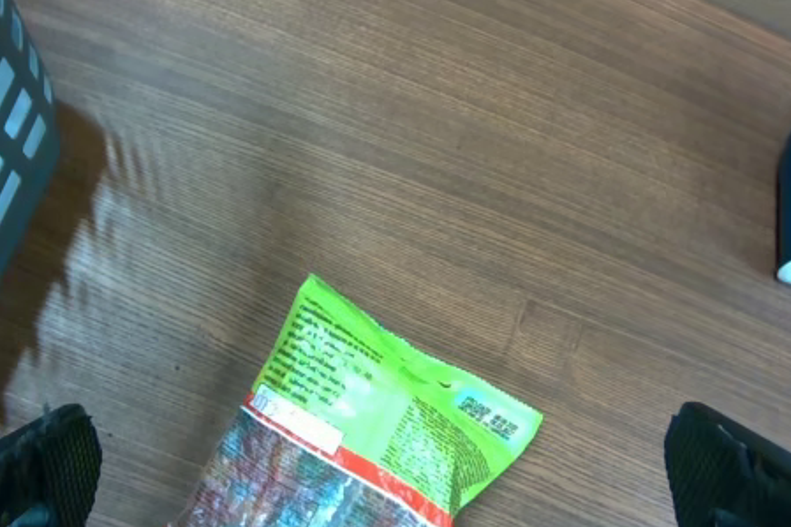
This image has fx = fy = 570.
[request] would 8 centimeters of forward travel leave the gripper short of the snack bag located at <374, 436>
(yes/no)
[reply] Yes.
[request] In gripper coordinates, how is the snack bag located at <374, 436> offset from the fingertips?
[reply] Left 0.4 centimeters; down 13.2 centimeters; forward 13.0 centimeters.
